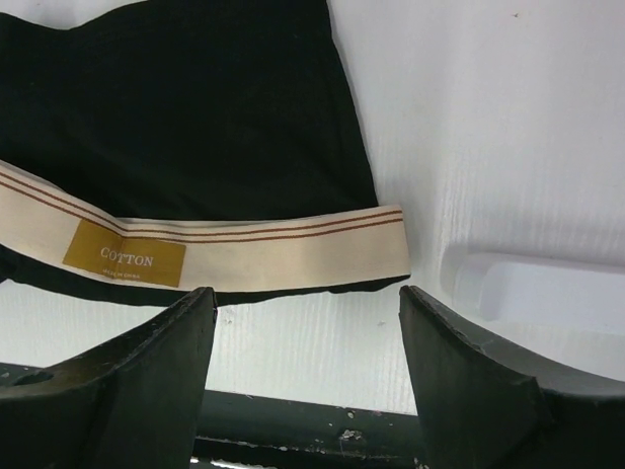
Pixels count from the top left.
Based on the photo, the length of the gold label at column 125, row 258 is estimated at 53 millimeters.
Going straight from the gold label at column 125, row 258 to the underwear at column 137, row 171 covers 47 millimeters.
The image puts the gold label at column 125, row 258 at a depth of 224 millimeters.
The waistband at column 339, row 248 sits 214 millimeters from the camera.
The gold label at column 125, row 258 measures 22 millimeters across.
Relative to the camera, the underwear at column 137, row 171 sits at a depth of 233 millimeters.
